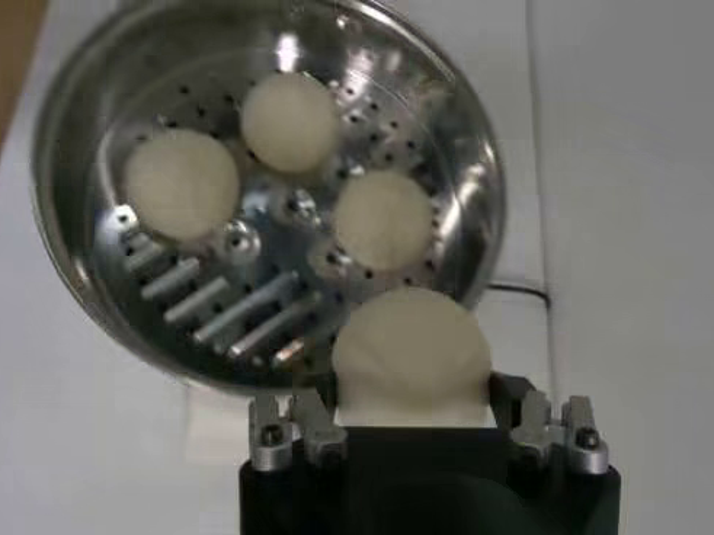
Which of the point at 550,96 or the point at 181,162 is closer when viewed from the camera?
the point at 181,162

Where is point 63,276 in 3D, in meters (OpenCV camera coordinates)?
(-0.154, 0.005, 0.261)

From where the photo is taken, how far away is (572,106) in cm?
57.1

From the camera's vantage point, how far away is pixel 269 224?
0.37 metres

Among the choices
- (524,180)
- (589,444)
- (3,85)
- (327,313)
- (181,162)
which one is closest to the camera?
(589,444)

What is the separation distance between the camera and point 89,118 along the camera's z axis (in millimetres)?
333

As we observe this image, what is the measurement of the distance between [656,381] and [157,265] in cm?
41.2

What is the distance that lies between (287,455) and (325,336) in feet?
0.69

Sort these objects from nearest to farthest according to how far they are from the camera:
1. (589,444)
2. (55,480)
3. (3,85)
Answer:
(589,444) < (55,480) < (3,85)

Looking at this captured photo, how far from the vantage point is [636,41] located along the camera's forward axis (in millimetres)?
469

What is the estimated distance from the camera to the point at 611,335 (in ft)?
1.48

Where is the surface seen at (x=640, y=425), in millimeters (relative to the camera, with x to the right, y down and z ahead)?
(250, 139, 400)

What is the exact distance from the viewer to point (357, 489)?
0.438 feet

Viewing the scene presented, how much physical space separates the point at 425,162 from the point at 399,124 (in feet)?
0.13

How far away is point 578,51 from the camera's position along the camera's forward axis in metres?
0.57

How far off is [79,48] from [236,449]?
0.860ft

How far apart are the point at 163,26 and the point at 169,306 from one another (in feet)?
0.65

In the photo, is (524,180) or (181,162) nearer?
(181,162)

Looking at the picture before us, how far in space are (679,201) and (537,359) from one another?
22.9 cm

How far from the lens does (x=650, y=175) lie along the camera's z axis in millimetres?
428

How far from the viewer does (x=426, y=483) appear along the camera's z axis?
0.438 feet

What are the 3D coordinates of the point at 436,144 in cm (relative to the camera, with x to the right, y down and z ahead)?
(6.8, -10.3, 39.8)

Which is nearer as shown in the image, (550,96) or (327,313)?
(327,313)
